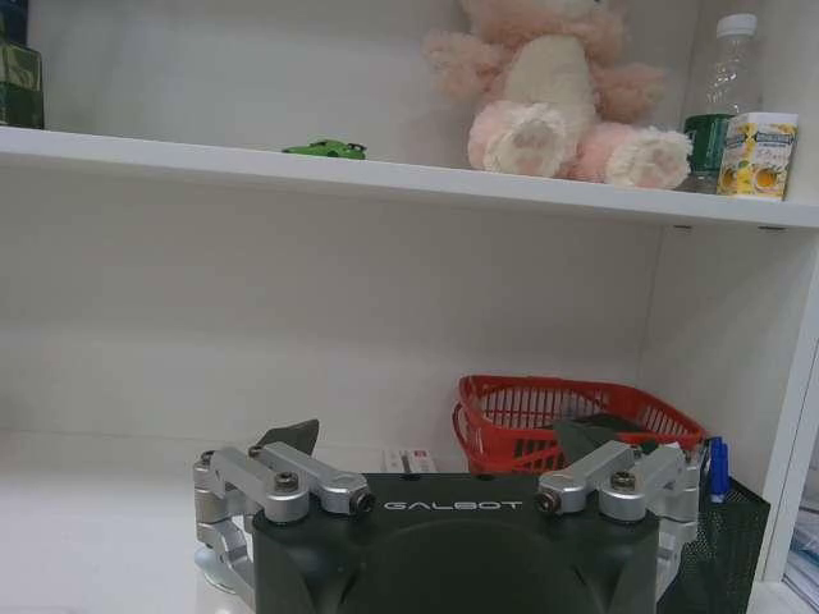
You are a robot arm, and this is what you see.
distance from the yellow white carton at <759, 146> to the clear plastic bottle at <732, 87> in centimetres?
about 8.3 centimetres
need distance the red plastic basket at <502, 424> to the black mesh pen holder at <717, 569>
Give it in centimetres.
about 29.7 centimetres
